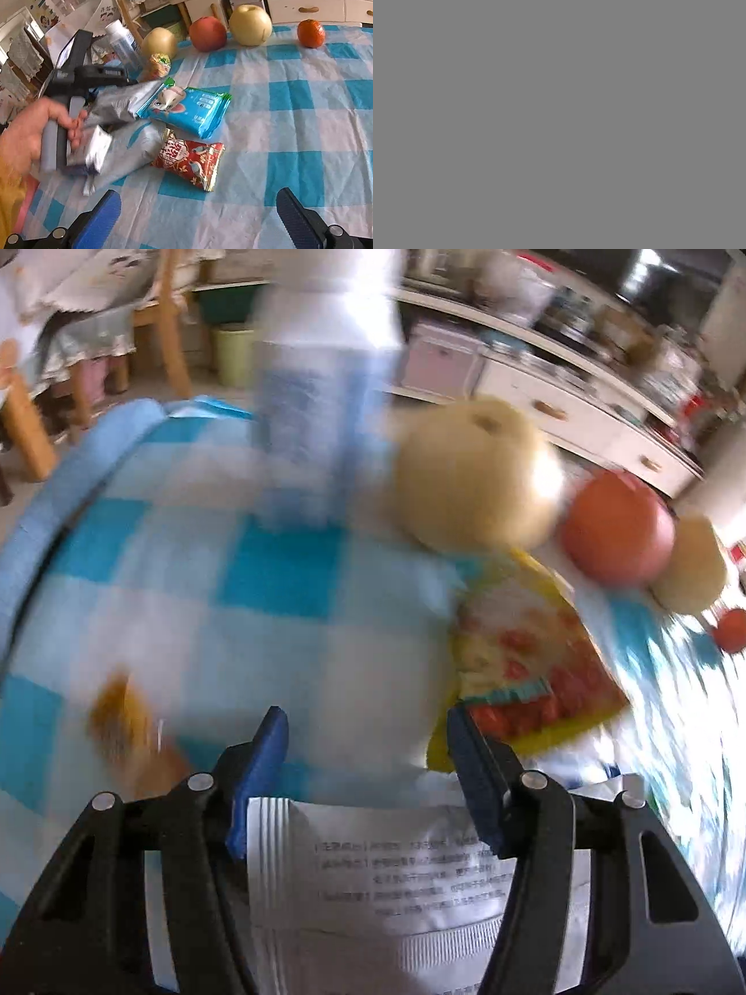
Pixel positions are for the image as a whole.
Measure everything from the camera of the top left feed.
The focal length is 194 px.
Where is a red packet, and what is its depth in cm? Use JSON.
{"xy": [190, 158], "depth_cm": 19.1}
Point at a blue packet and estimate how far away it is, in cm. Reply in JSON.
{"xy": [192, 111], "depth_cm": 22.9}
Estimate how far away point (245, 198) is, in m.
0.166
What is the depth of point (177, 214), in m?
0.179
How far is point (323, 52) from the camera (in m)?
0.250
